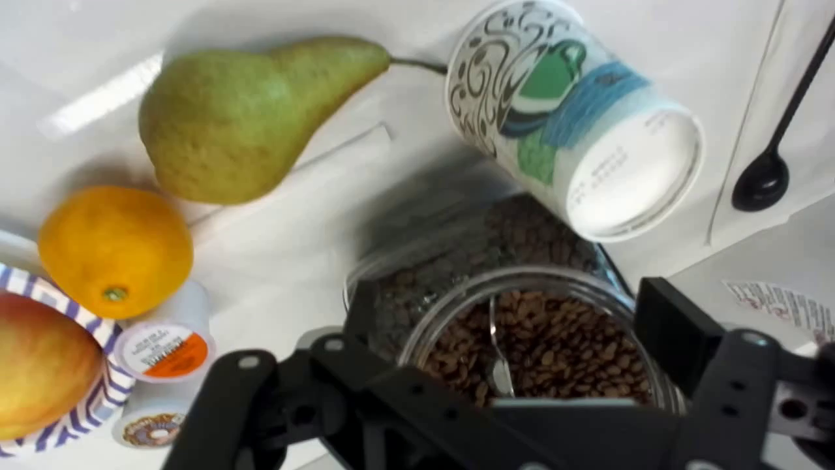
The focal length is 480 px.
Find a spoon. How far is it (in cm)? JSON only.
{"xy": [500, 379], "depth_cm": 27.8}
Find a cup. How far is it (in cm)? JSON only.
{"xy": [575, 123], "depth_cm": 18.2}
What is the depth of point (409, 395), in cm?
9.0
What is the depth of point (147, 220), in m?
0.222
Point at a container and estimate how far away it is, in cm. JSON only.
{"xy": [561, 281], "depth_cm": 21.1}
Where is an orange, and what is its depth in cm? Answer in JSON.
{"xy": [114, 237], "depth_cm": 21.2}
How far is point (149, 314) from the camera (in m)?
0.252
